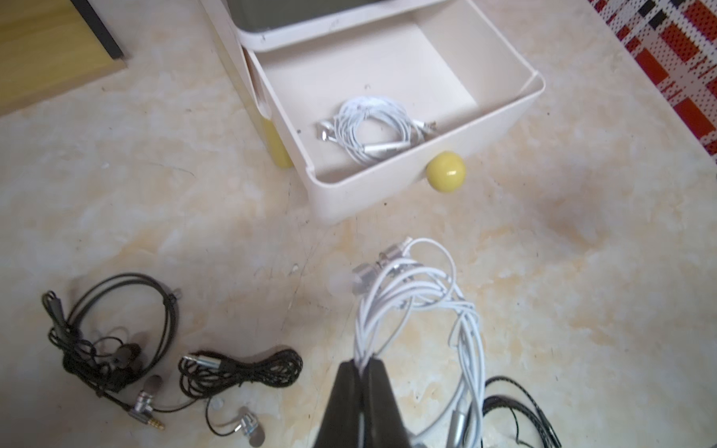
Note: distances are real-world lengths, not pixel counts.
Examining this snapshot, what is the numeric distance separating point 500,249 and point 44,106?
52.3 cm

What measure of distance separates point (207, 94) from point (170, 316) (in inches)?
9.54

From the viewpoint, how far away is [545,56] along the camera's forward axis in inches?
17.11

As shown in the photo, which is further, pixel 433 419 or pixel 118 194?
pixel 118 194

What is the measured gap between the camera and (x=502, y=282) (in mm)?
285

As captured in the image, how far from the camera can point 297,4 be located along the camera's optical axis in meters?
0.165

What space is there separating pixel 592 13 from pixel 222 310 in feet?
2.486

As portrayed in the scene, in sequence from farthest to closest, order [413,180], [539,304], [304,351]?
[539,304] > [304,351] > [413,180]

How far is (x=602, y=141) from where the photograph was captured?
0.381 m

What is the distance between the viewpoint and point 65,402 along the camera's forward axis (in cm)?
20.6

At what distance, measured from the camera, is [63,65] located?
11.90 inches

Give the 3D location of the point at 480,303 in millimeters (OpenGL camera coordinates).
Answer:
(125, -76, -274)

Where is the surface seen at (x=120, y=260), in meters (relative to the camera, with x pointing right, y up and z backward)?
(-0.220, -0.031, -0.248)

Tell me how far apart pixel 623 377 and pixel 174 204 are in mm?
476

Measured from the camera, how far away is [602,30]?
1.580 feet

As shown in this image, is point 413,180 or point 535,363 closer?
point 413,180

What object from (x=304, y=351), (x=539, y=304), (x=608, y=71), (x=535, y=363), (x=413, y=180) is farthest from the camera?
(x=608, y=71)

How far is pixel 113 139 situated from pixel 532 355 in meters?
0.481

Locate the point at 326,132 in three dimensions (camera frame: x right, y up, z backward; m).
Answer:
(-0.026, 0.070, -0.219)

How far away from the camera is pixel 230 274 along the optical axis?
255mm

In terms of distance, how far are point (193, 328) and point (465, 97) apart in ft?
1.066

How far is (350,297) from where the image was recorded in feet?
0.855
